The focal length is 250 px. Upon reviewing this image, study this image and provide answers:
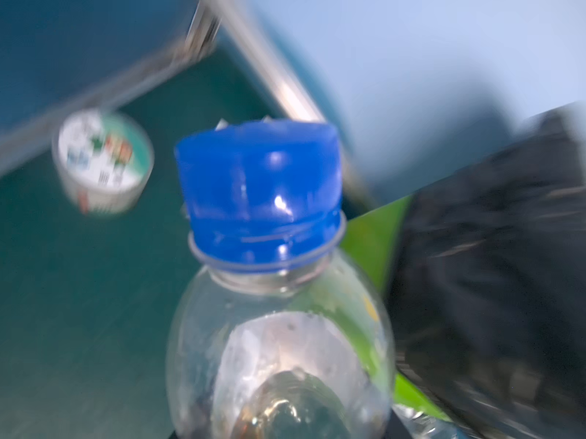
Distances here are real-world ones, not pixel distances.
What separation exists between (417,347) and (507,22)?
373mm

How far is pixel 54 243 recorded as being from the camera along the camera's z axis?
273 millimetres

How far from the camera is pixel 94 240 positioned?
296mm

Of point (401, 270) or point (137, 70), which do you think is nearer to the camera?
point (401, 270)

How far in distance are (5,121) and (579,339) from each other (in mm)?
527

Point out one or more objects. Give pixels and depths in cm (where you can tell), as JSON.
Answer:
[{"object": "blue cap", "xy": [259, 198]}, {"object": "clear plastic bottle", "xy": [275, 334]}, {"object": "squat green-white jar", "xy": [104, 163], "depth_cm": 25.0}]

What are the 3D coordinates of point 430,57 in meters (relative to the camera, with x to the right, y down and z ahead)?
(0.195, -0.214, 0.374)

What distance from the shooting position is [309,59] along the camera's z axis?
450 mm

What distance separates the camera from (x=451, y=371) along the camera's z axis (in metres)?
0.205

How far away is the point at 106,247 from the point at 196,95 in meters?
0.280

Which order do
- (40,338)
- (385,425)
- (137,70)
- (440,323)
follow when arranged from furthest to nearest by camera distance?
1. (137,70)
2. (40,338)
3. (440,323)
4. (385,425)

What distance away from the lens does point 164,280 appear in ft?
1.093

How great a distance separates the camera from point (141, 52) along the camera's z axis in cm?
38.9

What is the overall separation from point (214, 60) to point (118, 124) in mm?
289

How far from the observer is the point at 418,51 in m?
0.376

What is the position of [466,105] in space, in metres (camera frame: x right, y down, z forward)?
(0.261, -0.159, 0.391)

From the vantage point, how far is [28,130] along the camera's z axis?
0.288 meters

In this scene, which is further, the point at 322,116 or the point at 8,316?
the point at 322,116
